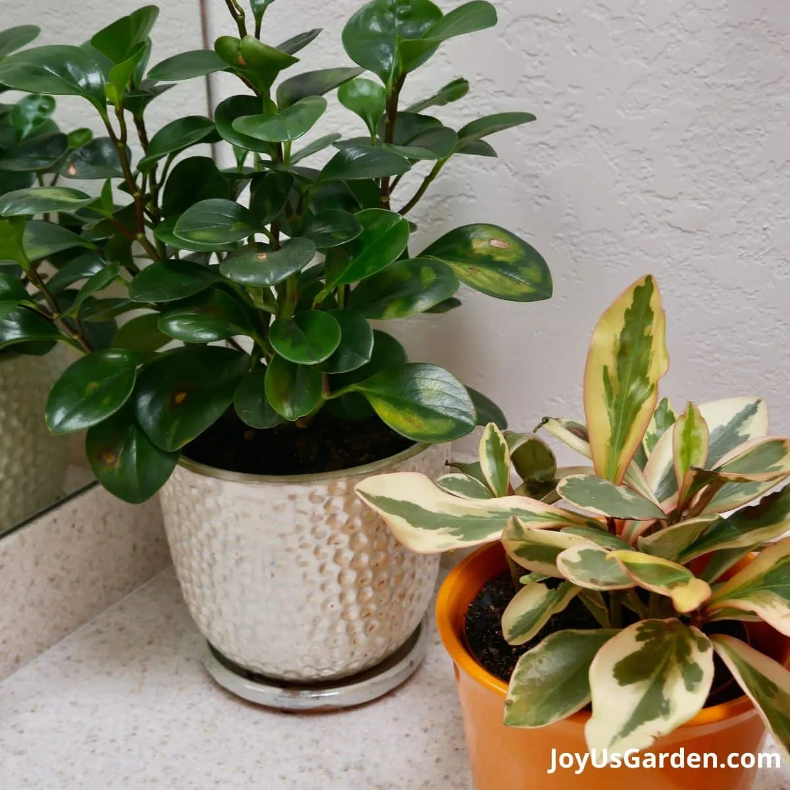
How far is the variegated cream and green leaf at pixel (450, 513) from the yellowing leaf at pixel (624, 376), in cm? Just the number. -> 10.3
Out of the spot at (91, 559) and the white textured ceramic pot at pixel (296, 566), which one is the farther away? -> spot at (91, 559)
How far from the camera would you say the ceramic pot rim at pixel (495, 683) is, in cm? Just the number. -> 63.7
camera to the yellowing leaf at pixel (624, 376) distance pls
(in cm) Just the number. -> 64.8
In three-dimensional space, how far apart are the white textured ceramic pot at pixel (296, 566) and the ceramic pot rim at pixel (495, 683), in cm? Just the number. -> 15.9
